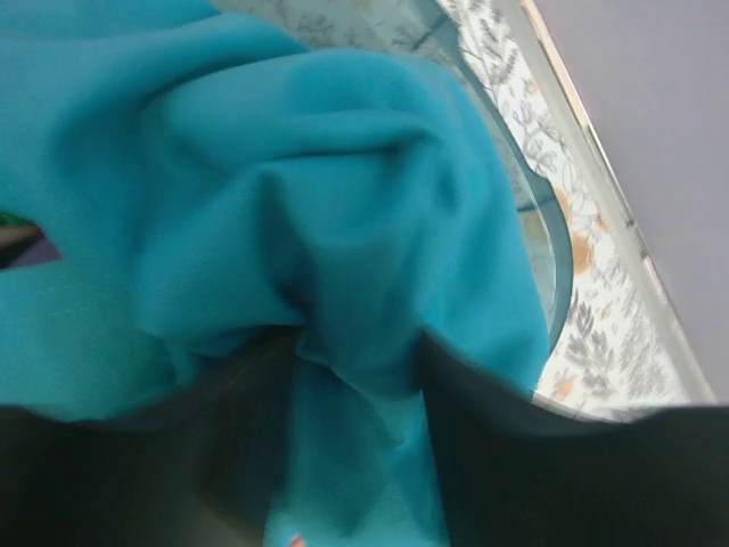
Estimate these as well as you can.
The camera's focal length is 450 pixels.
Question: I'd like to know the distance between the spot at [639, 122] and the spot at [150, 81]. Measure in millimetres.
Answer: 315

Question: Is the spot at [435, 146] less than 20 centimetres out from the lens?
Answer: yes

